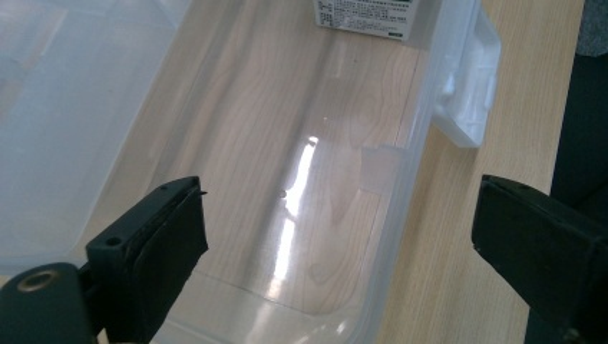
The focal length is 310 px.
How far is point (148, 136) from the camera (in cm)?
26.1
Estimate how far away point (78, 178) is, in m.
0.262
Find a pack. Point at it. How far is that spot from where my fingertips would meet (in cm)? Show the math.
Where the fingertips would meet: at (330, 192), depth ≈ 11.4 cm
Pack: at (363, 17), depth ≈ 23.4 cm
Ahead = object depth − fingertip depth = 23.4 − 11.4 = 12.0 cm
Right of the fingertips ≈ 3.5 cm
Down from the fingertips ≈ -12.4 cm
Distance = √(ahead² + right² + down²) = √(12.0² + 3.5² + (-12.4)²) = 17.6 cm
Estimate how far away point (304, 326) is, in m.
0.207
